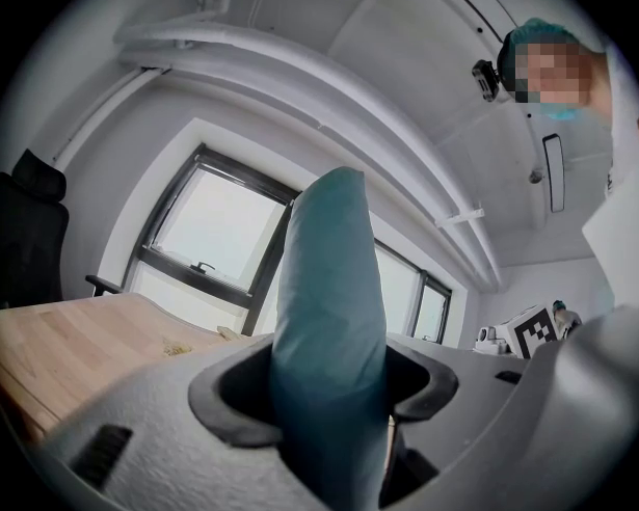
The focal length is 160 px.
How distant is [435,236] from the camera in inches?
56.95

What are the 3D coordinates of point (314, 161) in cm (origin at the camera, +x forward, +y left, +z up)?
(97.3, 3.8, 63.8)

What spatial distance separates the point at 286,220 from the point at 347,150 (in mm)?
665

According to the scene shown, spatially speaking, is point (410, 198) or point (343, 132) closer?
point (343, 132)

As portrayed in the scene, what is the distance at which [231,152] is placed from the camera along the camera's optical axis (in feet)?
3.140

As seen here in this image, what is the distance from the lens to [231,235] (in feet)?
3.438

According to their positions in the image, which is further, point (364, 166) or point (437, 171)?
point (364, 166)

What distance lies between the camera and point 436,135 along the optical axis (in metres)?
0.721

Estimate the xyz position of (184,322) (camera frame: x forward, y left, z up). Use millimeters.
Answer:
(555, 615, -302)

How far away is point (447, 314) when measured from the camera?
1.966m

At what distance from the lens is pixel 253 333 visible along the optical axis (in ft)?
3.053

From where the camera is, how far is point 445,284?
1.909 metres

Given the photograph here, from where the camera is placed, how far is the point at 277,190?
3.769ft

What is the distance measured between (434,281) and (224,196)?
101.29 inches

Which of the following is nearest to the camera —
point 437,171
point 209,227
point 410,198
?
point 437,171

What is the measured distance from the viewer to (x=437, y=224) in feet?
3.958

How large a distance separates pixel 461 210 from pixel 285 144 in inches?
55.02

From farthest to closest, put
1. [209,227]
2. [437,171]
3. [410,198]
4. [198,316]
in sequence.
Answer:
[410,198], [209,227], [198,316], [437,171]

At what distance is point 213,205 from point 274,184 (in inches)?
19.22

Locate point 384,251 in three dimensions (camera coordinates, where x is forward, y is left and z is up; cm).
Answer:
(156.1, -68.2, 3.9)

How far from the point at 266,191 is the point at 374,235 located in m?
1.031

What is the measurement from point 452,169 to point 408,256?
0.982 metres

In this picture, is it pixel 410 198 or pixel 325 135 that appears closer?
pixel 325 135
